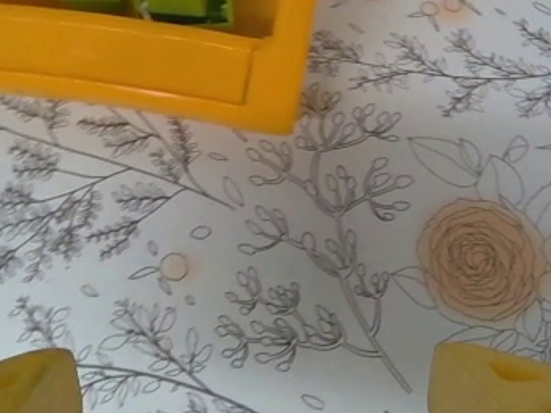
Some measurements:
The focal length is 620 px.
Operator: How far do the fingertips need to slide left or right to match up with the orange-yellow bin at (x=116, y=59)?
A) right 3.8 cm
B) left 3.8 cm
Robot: B) left 3.8 cm
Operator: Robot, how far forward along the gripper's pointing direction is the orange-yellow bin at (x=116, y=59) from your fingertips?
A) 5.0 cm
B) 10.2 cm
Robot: B) 10.2 cm
